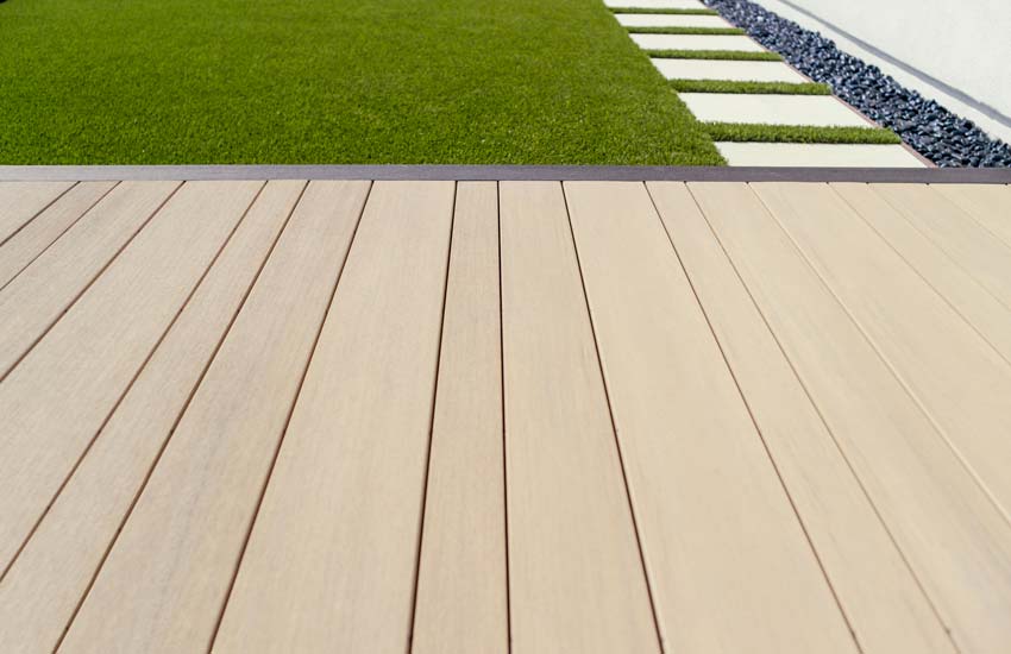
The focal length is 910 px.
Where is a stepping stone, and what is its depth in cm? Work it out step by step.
Position in the image: (818, 156)
Opposite edges: (716, 146), (925, 165)
Apparent size = √((925 − 716)² + (165 − 146)²) = 210 px
Physical size ≈ 55.0 cm
Distance = focal length × physical size ÷ apparent size = 910 × 55.0 ÷ 210 = 238.3 cm
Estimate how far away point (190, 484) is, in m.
1.361
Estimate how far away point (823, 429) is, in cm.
144.4
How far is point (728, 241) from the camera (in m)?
1.836
